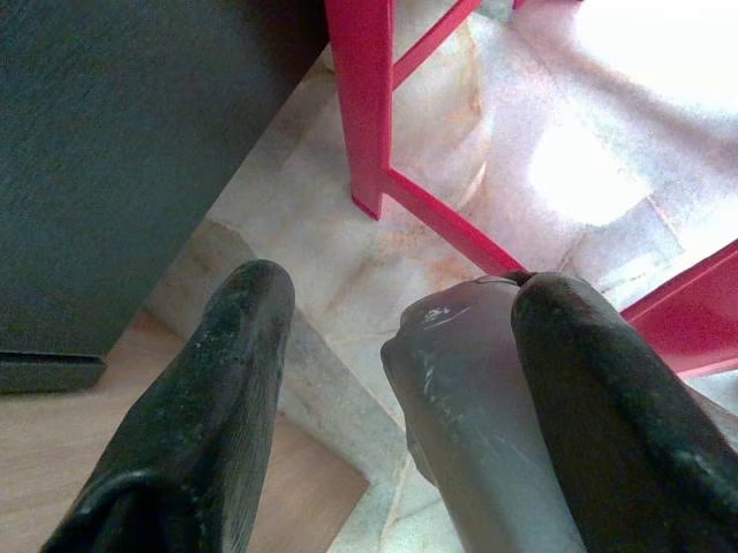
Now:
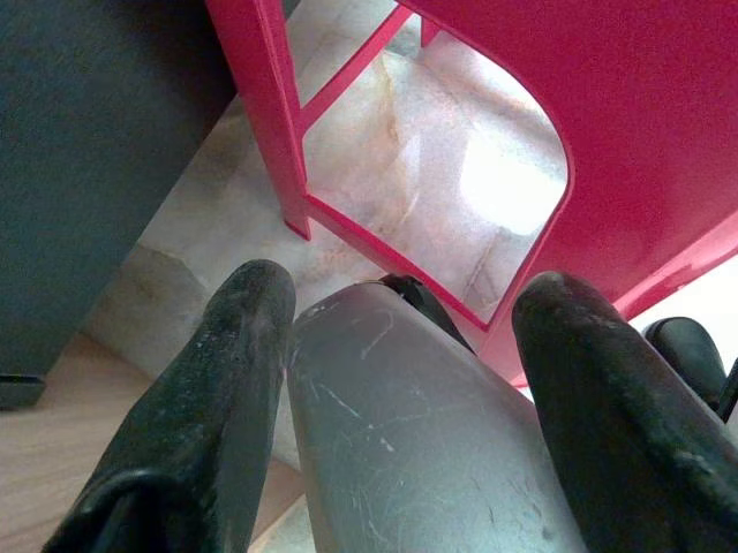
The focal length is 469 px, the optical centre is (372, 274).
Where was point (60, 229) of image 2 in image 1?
[128, 199]
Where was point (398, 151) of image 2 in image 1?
[480, 126]
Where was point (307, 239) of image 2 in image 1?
[375, 218]
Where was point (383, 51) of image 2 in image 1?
[472, 11]
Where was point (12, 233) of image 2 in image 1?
[77, 202]
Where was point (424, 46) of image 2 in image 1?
[517, 8]
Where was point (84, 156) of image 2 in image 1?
[160, 114]
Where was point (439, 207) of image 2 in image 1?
[523, 191]
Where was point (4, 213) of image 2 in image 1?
[69, 179]
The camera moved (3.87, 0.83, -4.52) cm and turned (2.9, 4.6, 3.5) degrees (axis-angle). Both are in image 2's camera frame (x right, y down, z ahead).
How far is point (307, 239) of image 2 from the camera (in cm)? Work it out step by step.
Same point in image 1: (375, 218)
Lens distortion: small
With the camera's turn undone = (375, 218) rotated by (-2.9, -4.6, -3.5) degrees = (335, 243)
Shift in x = 335 − 307 = 28 px
Pixels from centre = 335 − 372 = -37 px
Depth = (focal length × move right − pixels from centre × move ahead) / shift = (469 × 3.87 − (-37) × (-4.52)) / 28 = (1815.03 − 167.24) / 28 = 1647.79 / 28 = 58.8 cm
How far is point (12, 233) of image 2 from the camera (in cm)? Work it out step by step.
Same point in image 1: (77, 202)
Lens distortion: small
With the camera's turn undone = (77, 202) rotated by (-2.9, -4.6, -3.5) degrees = (20, 243)
Shift in y = 243 − 233 = 10 px
Pixels from centre = 243 − 274 = -31 px
Depth = (focal length × move down − pixels from centre × move ahead) / shift = (469 × 0.83 − (-31) × (-4.52)) / 10 = (389.27 − 140.12) / 10 = 249.15 / 10 = 24.9 cm
